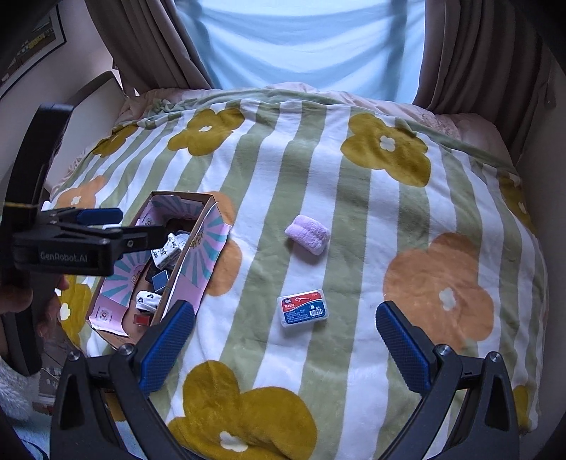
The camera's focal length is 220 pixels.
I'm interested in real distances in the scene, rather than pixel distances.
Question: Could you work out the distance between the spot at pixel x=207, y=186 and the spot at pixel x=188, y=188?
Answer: 5.4 cm

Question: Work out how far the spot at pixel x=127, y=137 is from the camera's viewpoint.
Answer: 70.4 cm

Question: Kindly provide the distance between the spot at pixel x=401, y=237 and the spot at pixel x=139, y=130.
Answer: 107.7 cm

